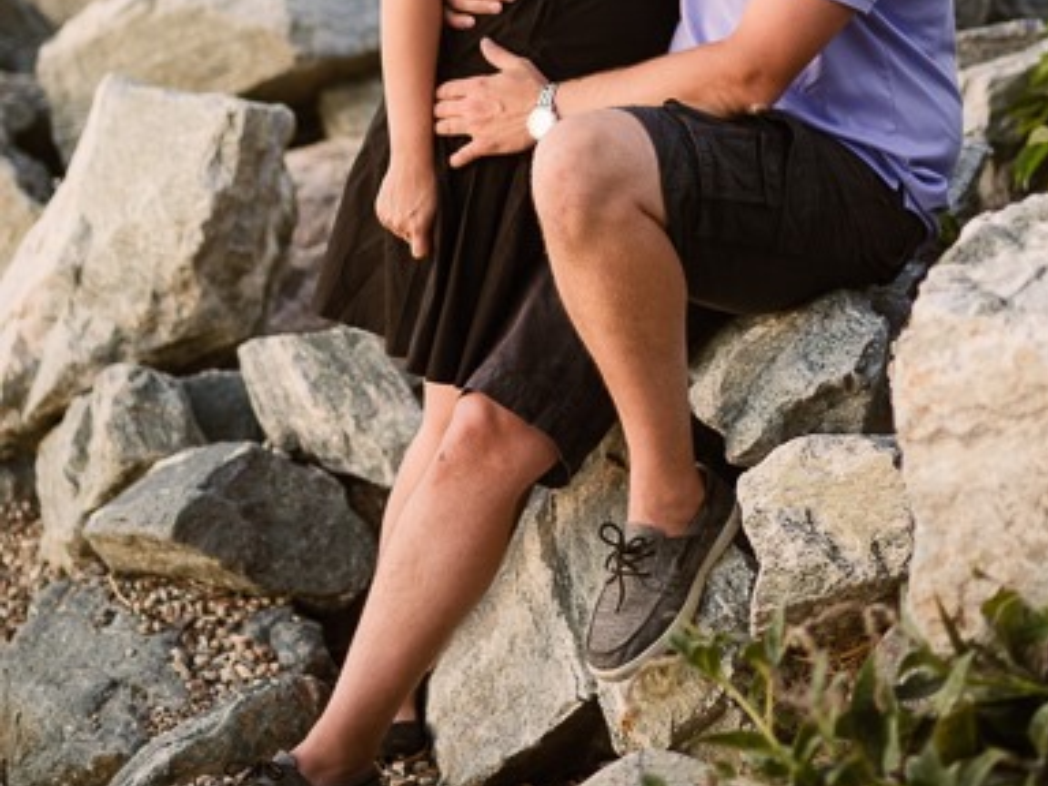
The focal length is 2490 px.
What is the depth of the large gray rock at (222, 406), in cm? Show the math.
Opposite edges: (207, 370), (234, 441)
Actual span ≈ 15.0 cm
Span in the image = √((234 - 207)² + (441 - 370)²) = 76 px
Distance = focal length × actual span / span in the image = 2490 × 15.0 / 76 = 491.4 cm
